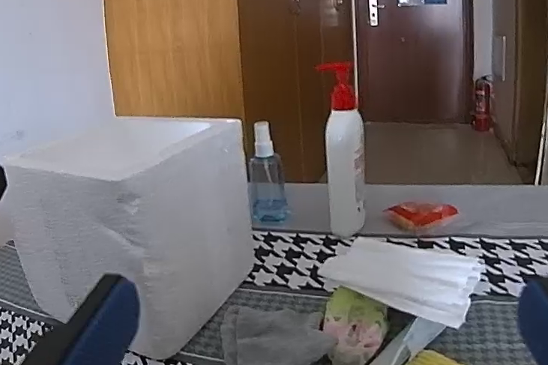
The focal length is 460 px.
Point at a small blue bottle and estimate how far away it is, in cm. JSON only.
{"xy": [266, 175], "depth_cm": 57.0}
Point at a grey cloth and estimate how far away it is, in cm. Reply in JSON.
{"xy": [266, 345], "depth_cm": 32.1}
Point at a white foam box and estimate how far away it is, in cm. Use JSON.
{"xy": [145, 199], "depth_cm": 30.3}
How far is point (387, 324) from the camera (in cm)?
34.9
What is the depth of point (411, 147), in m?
3.401
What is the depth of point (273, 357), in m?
0.313
